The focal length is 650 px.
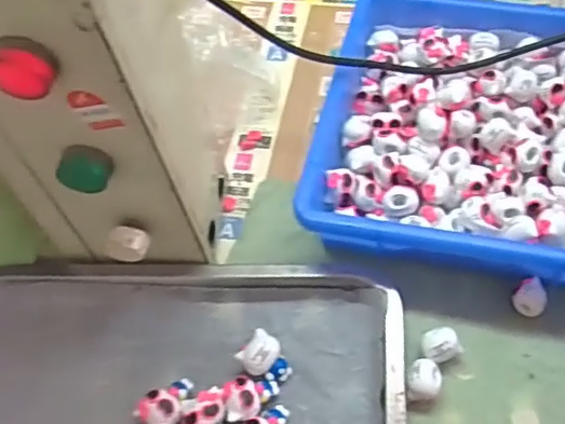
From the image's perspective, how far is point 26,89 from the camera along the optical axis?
31.3cm

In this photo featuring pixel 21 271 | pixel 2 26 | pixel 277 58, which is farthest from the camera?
pixel 277 58

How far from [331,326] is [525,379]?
13.5 cm

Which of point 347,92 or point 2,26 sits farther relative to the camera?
point 347,92

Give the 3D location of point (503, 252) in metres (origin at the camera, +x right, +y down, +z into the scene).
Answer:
(0.145, 0.027, 0.411)

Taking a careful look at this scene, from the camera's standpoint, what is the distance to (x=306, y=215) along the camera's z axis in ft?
1.442

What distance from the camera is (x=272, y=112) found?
56.7 cm

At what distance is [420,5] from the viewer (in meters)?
0.537

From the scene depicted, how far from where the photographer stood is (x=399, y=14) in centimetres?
54.6

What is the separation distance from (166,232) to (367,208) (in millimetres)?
141

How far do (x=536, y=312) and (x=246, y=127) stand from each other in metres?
0.279

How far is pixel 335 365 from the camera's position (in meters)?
0.443

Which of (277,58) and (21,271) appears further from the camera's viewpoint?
(277,58)

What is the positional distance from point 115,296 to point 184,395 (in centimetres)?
9.4

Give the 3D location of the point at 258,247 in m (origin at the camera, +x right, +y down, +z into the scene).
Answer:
(-0.016, 0.026, 0.498)

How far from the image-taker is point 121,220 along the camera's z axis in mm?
445

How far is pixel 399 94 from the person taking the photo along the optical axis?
50.6 cm

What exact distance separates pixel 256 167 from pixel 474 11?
22.8 cm

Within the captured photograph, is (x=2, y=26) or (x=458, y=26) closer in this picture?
(x=2, y=26)

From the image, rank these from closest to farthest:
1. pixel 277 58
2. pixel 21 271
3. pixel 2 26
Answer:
pixel 2 26 → pixel 21 271 → pixel 277 58

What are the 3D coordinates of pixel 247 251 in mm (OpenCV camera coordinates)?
(-24, 29, 497)

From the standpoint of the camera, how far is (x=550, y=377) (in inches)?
16.43

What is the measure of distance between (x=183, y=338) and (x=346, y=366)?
115 millimetres
